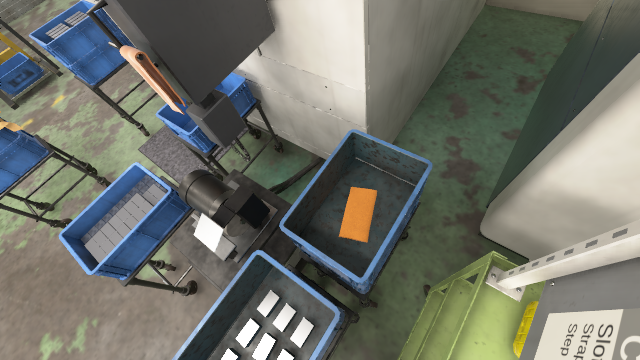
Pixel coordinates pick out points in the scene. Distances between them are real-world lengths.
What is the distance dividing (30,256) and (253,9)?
8.329 ft

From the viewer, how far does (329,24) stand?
893mm

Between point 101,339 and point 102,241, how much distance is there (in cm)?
98.5

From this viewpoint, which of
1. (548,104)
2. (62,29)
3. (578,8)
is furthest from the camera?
(578,8)

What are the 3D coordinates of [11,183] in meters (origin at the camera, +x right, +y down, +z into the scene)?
(-1.958, 0.022, 1.677)

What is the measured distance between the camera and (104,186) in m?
2.115

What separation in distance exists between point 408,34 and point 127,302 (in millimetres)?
2240

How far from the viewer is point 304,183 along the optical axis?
6.268ft

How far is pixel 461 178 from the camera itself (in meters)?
1.730

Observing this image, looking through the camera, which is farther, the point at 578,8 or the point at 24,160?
the point at 578,8

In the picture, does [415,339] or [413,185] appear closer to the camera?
[413,185]

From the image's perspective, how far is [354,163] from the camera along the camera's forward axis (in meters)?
1.073

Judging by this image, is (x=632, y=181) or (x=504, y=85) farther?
(x=504, y=85)

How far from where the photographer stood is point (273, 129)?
196.2cm

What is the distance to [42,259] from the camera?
6.486 ft

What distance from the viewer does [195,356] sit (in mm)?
757

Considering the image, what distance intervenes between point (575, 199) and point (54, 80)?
477.7 cm

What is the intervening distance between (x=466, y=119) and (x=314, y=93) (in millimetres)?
1288

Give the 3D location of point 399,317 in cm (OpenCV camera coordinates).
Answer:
(42.7, 73.8, 141.8)

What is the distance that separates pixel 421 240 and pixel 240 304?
114.0 centimetres

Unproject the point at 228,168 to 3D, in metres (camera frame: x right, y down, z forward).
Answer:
(-0.724, -0.091, 2.091)

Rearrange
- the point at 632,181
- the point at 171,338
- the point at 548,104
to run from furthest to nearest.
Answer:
the point at 171,338 > the point at 548,104 > the point at 632,181

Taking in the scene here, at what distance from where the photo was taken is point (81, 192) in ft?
7.322
